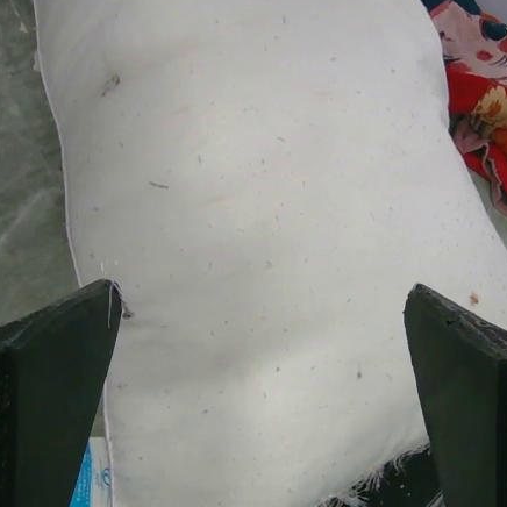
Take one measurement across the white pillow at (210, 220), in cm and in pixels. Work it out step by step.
True size: about 26.0 cm
Opposite edges: (71, 245), (467, 175)
Apparent size = sqrt((467 - 71)^2 + (245 - 175)^2) = 402 px
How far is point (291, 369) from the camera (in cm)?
25.4
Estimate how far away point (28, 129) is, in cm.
38.9
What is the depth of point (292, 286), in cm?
25.5
